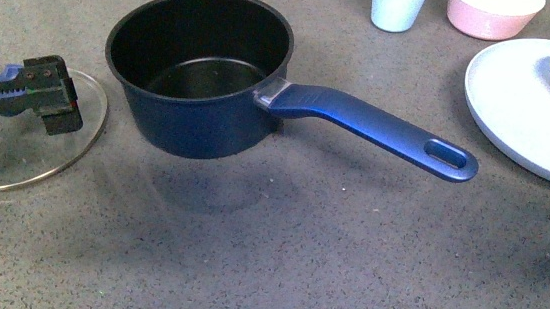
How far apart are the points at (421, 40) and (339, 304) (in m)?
0.385
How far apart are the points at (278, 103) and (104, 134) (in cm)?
19.3
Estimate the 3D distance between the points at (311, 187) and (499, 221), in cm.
17.0
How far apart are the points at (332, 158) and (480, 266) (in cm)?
15.8
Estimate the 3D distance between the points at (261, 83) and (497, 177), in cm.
24.9
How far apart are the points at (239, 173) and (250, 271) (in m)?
0.097
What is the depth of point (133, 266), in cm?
31.5
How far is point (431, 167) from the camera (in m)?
0.266
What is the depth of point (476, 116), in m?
0.405
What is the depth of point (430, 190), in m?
0.373
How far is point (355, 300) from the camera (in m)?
0.302
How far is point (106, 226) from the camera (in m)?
0.339
